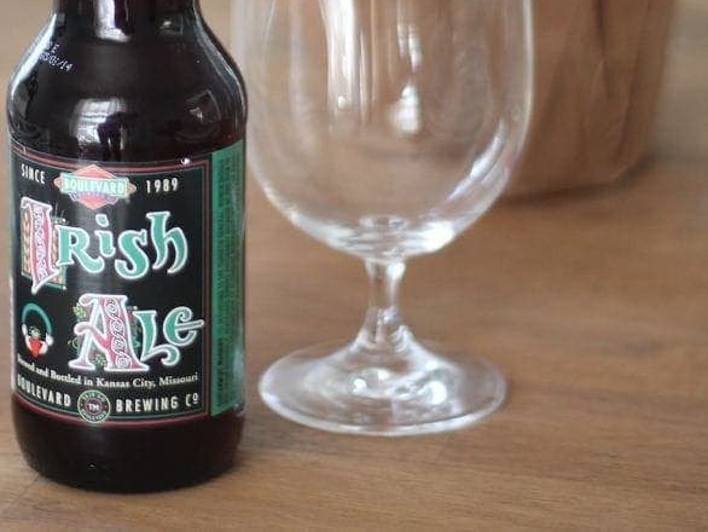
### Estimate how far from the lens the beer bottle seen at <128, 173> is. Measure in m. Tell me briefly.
Roughly 0.699 m.

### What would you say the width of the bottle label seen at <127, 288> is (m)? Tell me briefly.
Roughly 0.068 m.

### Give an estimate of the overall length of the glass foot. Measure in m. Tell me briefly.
Roughly 0.071 m at its longest.

